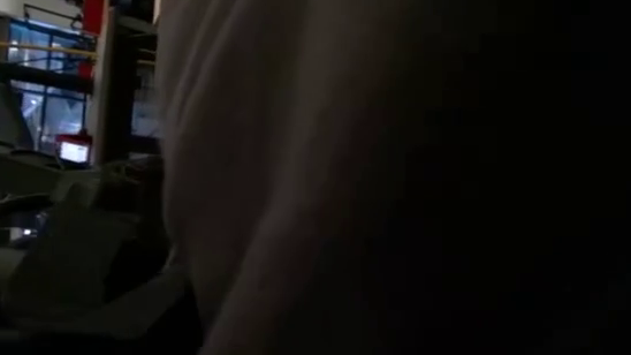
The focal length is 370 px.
From the spot at 130,319, how far is the spot at 25,172 (mm)?
367 millimetres
Can you tell how far the spot at 53,258 is from the camera (mm)?
146 millimetres
Given 500 millimetres, is the spot at 31,81 nearer the camera than that? (yes/no)
No
Give me the range from the camera to the spot at 104,52. In mm, please.
723 millimetres
How far is it from the spot at 53,258 over to the spot at 175,278 (mm)?
108 millimetres
